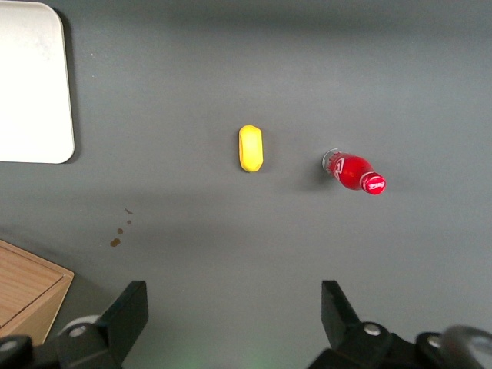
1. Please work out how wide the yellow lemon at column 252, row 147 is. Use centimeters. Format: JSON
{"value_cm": 4.2}
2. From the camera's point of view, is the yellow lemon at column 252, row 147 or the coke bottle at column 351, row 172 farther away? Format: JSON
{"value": "yellow lemon"}
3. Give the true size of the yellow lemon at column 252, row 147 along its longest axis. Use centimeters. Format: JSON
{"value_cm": 8.1}
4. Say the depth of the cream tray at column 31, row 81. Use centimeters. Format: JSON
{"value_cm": 51.1}
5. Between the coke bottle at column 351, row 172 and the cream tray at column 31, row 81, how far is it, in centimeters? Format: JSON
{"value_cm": 55.8}
